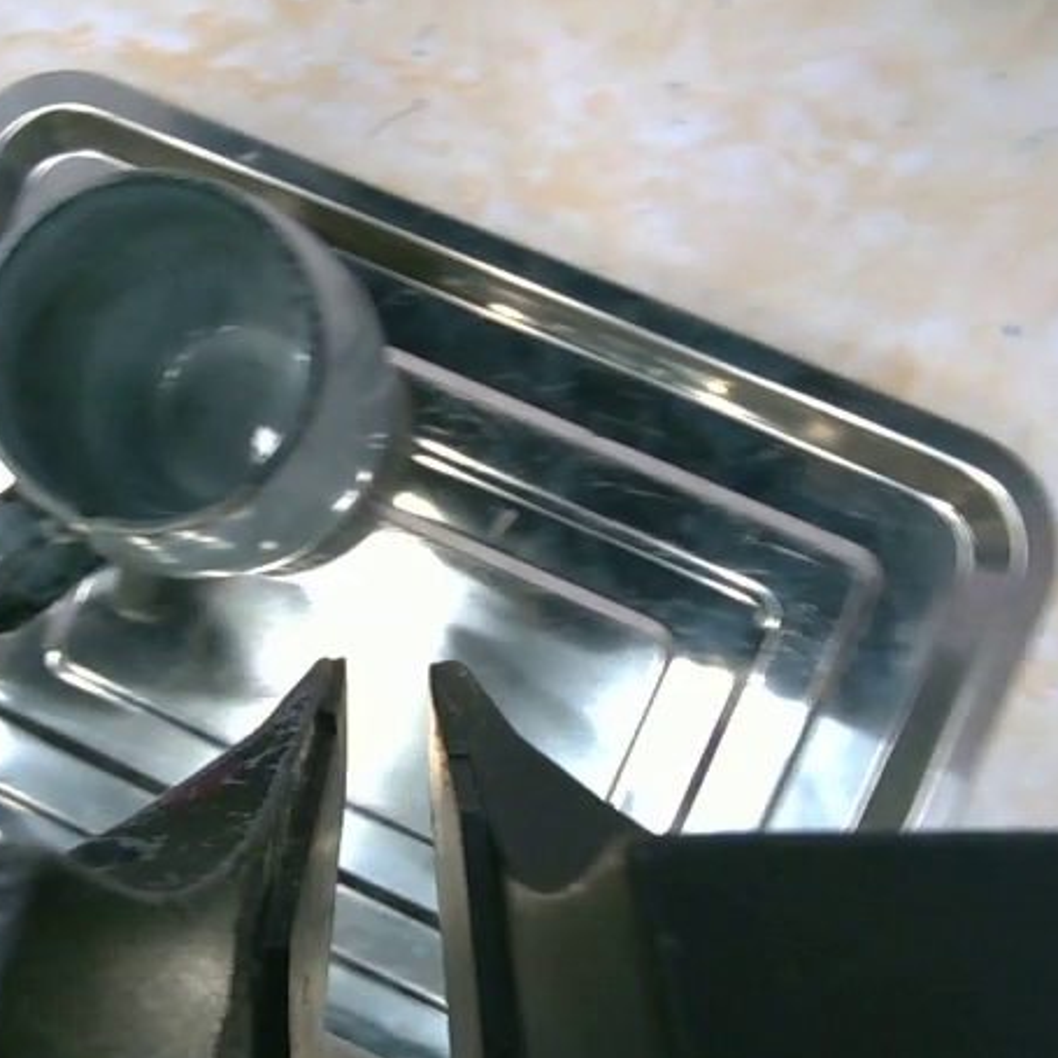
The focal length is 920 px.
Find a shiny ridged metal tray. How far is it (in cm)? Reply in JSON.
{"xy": [740, 582], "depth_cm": 26.6}
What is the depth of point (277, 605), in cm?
27.8
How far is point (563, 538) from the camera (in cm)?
27.1
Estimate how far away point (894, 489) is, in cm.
26.3
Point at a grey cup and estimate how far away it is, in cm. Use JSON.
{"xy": [182, 380], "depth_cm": 27.2}
